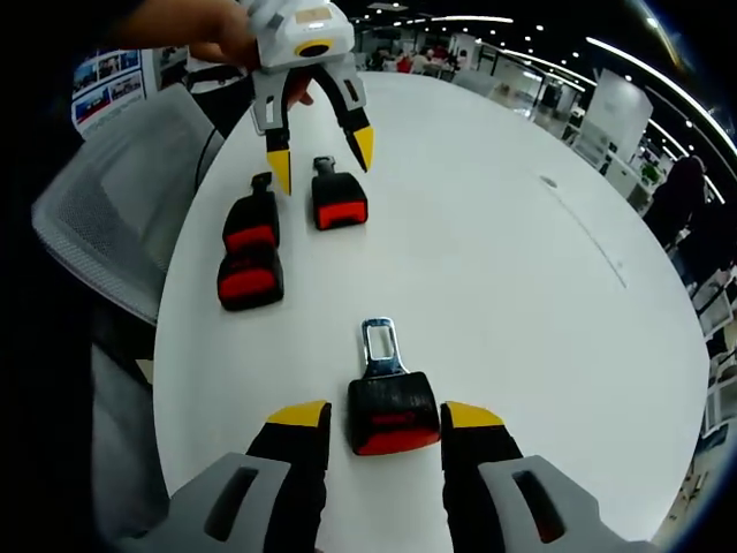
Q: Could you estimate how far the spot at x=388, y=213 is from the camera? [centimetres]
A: 25.7
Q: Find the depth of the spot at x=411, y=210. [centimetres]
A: 26.4
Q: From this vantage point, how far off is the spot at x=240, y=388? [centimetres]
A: 14.5
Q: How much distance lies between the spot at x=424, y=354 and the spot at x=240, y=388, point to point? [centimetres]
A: 13.8
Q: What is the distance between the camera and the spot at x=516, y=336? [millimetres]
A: 185
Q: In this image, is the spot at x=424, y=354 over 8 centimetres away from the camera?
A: Yes
